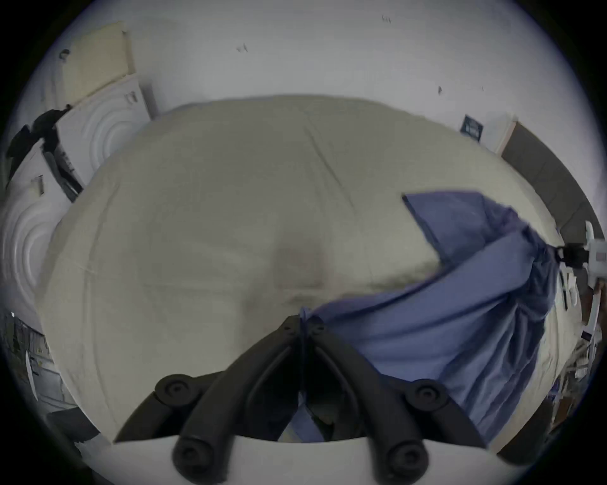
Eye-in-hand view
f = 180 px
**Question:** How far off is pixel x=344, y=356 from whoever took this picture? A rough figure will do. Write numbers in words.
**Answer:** Sixty-eight millimetres

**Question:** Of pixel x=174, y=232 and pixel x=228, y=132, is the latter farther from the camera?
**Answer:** Yes

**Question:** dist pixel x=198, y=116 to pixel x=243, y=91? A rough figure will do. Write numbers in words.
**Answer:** Three hundred sixty-nine millimetres

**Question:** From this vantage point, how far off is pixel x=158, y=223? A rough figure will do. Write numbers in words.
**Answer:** One hundred ninety-two millimetres

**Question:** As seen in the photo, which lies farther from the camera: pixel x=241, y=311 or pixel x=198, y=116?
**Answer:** Pixel x=198, y=116

